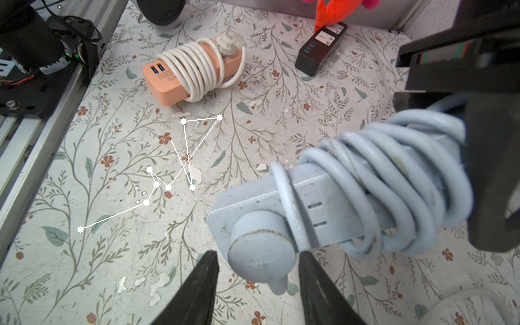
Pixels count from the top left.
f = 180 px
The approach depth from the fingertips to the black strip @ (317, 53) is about fourteen inches.
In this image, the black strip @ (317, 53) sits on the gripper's right.
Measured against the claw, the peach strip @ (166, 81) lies left.
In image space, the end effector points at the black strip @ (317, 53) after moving up.
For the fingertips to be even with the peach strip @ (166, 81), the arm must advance eight inches.
